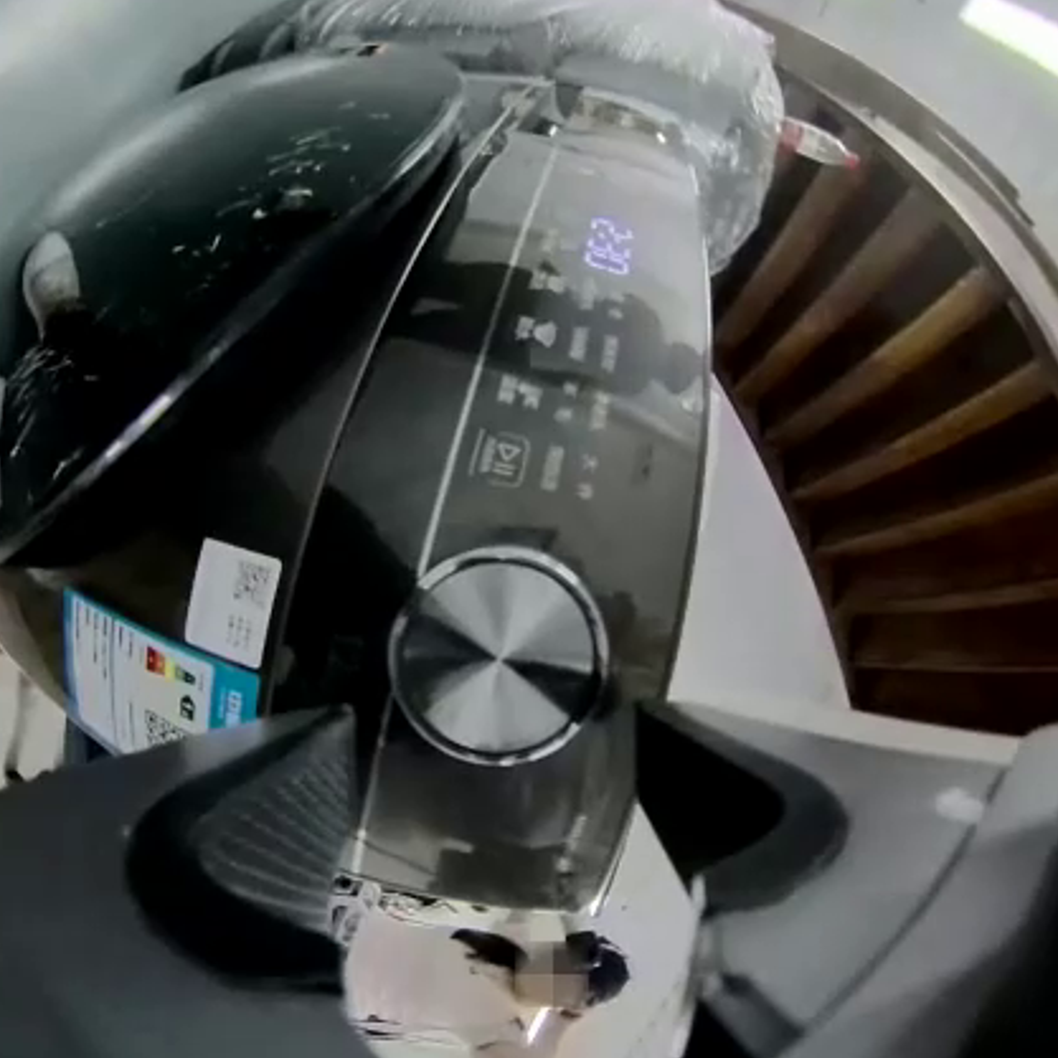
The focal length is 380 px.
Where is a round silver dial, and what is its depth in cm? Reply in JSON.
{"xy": [498, 653], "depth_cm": 10.6}
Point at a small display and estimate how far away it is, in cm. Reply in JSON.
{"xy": [610, 239], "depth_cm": 15.5}
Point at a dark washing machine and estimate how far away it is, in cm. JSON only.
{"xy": [351, 419], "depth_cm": 13.0}
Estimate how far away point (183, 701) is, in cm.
11.3
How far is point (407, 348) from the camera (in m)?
0.14
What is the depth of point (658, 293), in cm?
15.1
